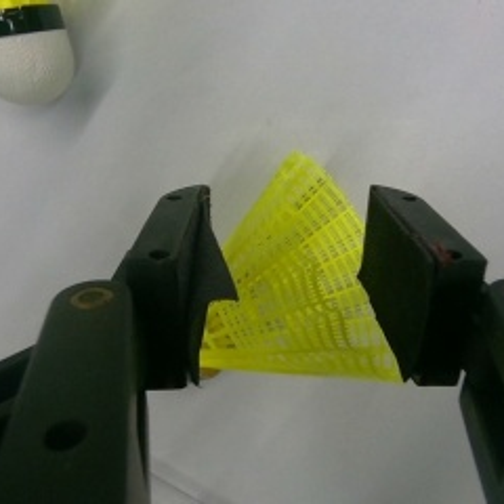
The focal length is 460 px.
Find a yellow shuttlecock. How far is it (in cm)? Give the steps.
Position in the image: (299, 328)
Edge pixels: (299, 372), (314, 163)
Span in pixels = √((314 − 299)² + (372 − 163)²) = 210 px
Actual span ≈ 6.8 cm
Distance = focal length × actual span / span in pixels = 460 × 6.8 / 210 = 14.9 cm
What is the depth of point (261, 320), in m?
0.147
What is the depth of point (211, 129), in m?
0.142
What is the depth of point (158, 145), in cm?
14.3
